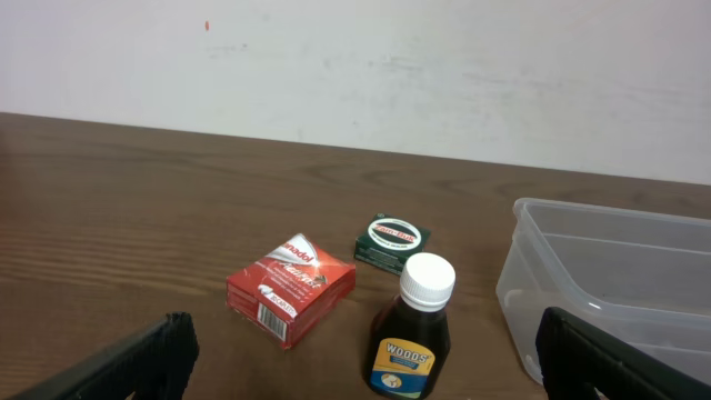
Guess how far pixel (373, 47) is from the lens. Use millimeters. 534 millimeters
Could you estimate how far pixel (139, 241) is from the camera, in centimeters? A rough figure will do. 36 centimeters
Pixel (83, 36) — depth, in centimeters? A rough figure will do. 53 centimeters
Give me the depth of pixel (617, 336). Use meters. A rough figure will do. 0.22 meters
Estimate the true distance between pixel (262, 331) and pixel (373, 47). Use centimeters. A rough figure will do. 43 centimeters
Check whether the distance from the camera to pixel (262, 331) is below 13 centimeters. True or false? false
